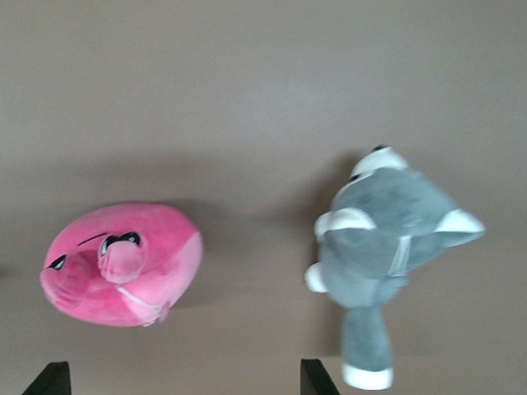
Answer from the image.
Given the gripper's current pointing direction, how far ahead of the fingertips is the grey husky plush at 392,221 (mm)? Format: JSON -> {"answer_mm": 206}
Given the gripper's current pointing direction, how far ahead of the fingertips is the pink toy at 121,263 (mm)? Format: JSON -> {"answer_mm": 186}
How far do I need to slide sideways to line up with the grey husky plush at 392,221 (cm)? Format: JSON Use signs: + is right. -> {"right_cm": 18.2}
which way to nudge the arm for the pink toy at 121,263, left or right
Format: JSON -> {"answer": "left"}
